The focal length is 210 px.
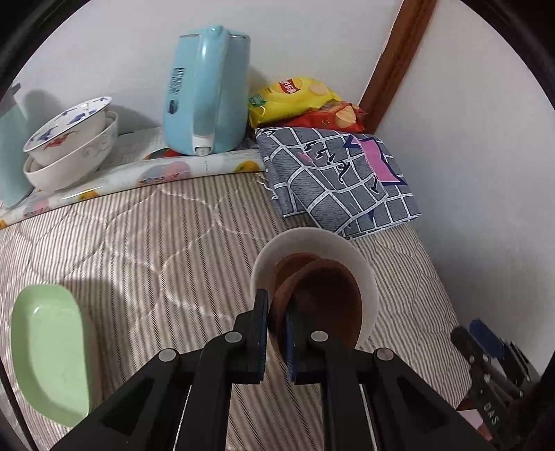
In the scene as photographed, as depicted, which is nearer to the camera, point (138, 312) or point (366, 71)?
point (138, 312)

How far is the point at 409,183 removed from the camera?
1.478 feet

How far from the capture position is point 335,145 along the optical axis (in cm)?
29.9

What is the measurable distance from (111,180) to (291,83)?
361mm

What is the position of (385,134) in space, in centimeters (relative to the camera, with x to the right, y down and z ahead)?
(30.7, -29.4, 47.6)

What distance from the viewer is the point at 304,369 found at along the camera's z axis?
6.2cm

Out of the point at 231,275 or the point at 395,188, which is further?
the point at 395,188

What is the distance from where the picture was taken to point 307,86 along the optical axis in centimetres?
32.2

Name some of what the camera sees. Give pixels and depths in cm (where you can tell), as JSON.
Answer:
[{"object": "folded checked cloth", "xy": [336, 177], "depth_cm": 29.8}, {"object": "blue kettle", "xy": [208, 90], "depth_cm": 18.0}, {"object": "white bowl", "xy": [312, 239], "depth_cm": 20.8}, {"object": "dark brown dish", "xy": [326, 302], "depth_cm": 13.0}, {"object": "green plate", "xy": [49, 350]}]

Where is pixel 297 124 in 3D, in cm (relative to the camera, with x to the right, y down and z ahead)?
(4.4, -21.7, 35.3)

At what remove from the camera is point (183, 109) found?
23.6cm

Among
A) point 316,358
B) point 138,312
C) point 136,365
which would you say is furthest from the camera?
point 138,312

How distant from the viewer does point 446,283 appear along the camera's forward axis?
1.252 feet

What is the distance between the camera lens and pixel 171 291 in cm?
19.8

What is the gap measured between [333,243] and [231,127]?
0.753ft

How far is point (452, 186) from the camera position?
1.102 ft

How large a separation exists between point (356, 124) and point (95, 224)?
1.407ft

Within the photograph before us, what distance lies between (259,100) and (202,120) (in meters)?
0.163
